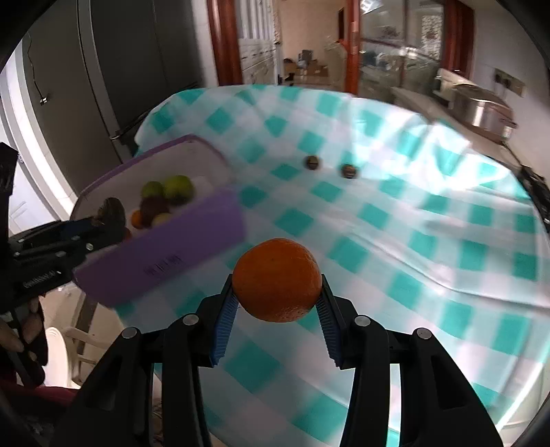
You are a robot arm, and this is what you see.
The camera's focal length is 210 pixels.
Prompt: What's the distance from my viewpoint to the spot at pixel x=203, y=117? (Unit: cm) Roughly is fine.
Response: 44

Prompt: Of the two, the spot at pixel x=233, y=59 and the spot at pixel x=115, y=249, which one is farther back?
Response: spot at pixel x=233, y=59

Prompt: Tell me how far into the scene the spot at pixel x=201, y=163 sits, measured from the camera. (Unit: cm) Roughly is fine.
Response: 45

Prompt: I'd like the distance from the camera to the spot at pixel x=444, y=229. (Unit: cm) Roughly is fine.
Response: 31

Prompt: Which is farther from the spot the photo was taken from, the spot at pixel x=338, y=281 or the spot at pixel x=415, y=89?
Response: spot at pixel x=415, y=89

